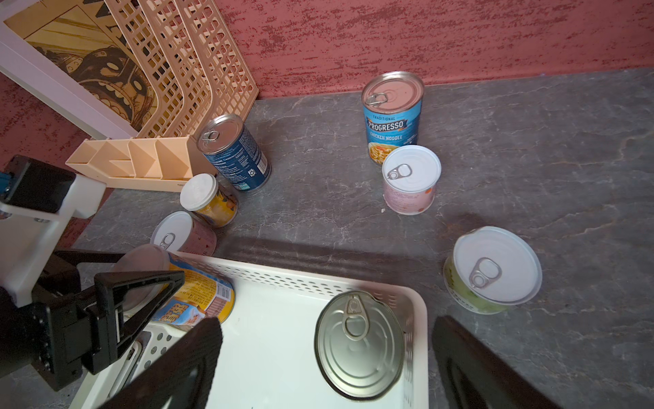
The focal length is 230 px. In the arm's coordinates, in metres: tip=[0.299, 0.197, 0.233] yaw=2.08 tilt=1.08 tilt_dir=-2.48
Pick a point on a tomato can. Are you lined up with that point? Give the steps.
Tomato can: at (359, 354)
Going straight down, the gripper lands at: (362, 350)
Gap right in the picture ~ -0.003 m
Gap up in the picture ~ -0.003 m
Picture right, in the arm's axes = (cos(yaw), sin(yaw)) = (cos(2.08), sin(2.08)) = (-0.487, 0.873)
Picture up, in the arm's axes = (-sin(yaw), cos(yaw)) = (-0.873, -0.487)
Move = gap right * picture right + gap up * picture up = -0.003 * (-0.487, 0.873) + (-0.003) * (-0.873, -0.487) = (0.004, -0.001) m
New position = tip + move = (0.299, 0.197) + (0.004, -0.001) = (0.303, 0.196) m
Distance to move = sqrt(0.004**2 + (-0.001)**2) = 0.004 m
Lined up (within 0.02 m)? 0.004 < 0.02, so yes
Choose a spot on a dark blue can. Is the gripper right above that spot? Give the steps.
Dark blue can: at (237, 159)
Going straight down, the gripper lands at: (362, 350)
Gap right in the picture ~ -0.189 m
Gap up in the picture ~ 0.258 m
Picture right, in the arm's axes = (cos(yaw), sin(yaw)) = (cos(2.08), sin(2.08)) = (-0.487, 0.873)
Picture up, in the arm's axes = (-sin(yaw), cos(yaw)) = (-0.873, -0.487)
Move = gap right * picture right + gap up * picture up = -0.189 * (-0.487, 0.873) + 0.258 * (-0.873, -0.487) = (-0.133, -0.291) m
New position = tip + move = (0.299, 0.197) + (-0.133, -0.291) = (0.166, -0.094) m
Distance to move = sqrt((-0.133)**2 + (-0.291)**2) = 0.320 m
Lined up (within 0.02 m)? 0.320 >= 0.02, so no
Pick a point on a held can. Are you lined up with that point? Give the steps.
Held can: at (200, 289)
Going straight down, the gripper lands at: (362, 350)
Gap right in the picture ~ -0.197 m
Gap up in the picture ~ 0.063 m
Picture right, in the arm's axes = (cos(yaw), sin(yaw)) = (cos(2.08), sin(2.08)) = (-0.487, 0.873)
Picture up, in the arm's axes = (-sin(yaw), cos(yaw)) = (-0.873, -0.487)
Move = gap right * picture right + gap up * picture up = -0.197 * (-0.487, 0.873) + 0.063 * (-0.873, -0.487) = (0.041, -0.203) m
New position = tip + move = (0.299, 0.197) + (0.041, -0.203) = (0.340, -0.006) m
Distance to move = sqrt(0.041**2 + (-0.203)**2) = 0.207 m
Lined up (within 0.02 m)? 0.207 >= 0.02, so no
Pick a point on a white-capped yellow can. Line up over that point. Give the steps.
White-capped yellow can: at (205, 196)
Going straight down, the gripper lands at: (362, 350)
Gap right in the picture ~ -0.239 m
Gap up in the picture ~ 0.201 m
Picture right, in the arm's axes = (cos(yaw), sin(yaw)) = (cos(2.08), sin(2.08)) = (-0.487, 0.873)
Picture up, in the arm's axes = (-sin(yaw), cos(yaw)) = (-0.873, -0.487)
Move = gap right * picture right + gap up * picture up = -0.239 * (-0.487, 0.873) + 0.201 * (-0.873, -0.487) = (-0.059, -0.307) m
New position = tip + move = (0.299, 0.197) + (-0.059, -0.307) = (0.240, -0.110) m
Distance to move = sqrt((-0.059)**2 + (-0.307)**2) = 0.313 m
Lined up before the move (within 0.02 m)? 0.313 >= 0.02, so no
